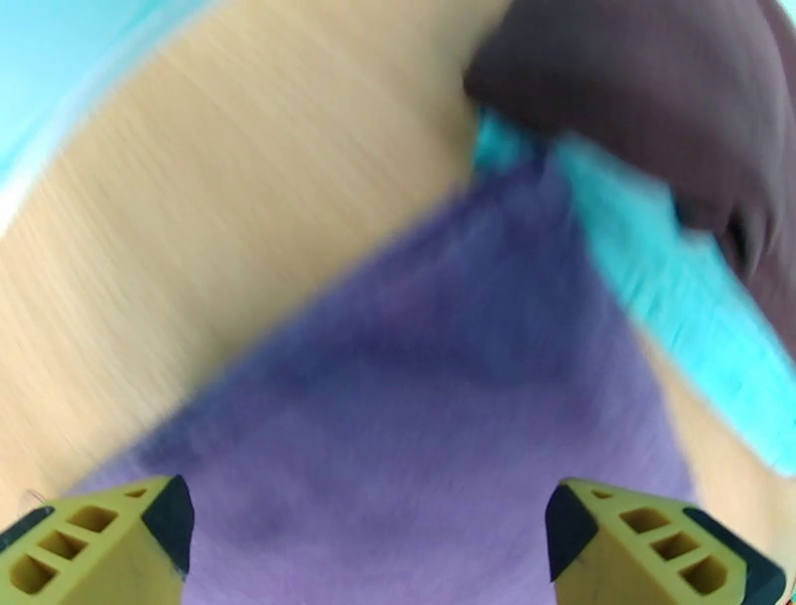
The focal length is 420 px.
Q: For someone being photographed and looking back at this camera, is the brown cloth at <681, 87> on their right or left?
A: left
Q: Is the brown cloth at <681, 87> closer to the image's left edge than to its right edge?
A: no
